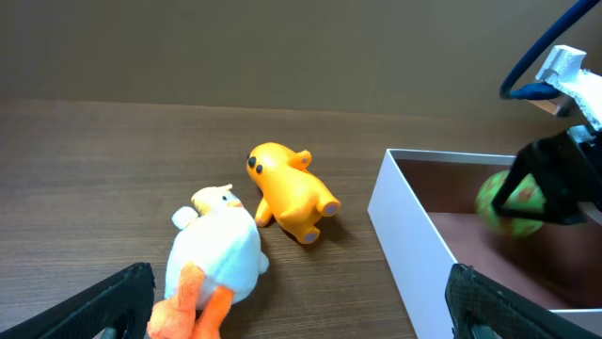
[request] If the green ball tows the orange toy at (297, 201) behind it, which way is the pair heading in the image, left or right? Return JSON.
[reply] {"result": "right"}
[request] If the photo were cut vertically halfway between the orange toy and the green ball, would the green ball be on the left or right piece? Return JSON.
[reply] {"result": "right"}
